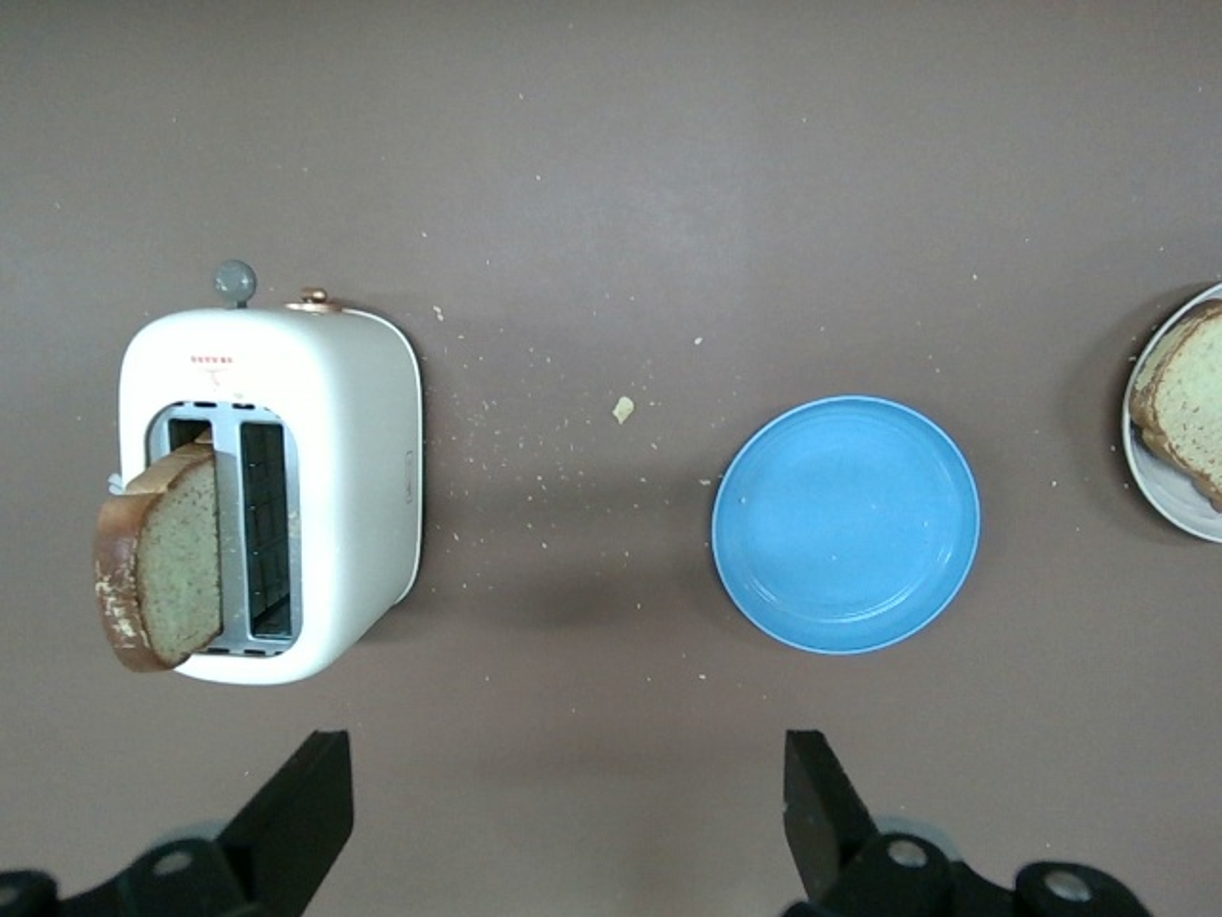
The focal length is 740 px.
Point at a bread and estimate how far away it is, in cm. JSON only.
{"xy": [155, 543], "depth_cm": 36.7}
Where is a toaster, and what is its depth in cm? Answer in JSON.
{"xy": [302, 390], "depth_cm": 40.8}
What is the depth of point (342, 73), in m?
0.53
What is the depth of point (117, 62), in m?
0.53
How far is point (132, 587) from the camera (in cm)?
35.3
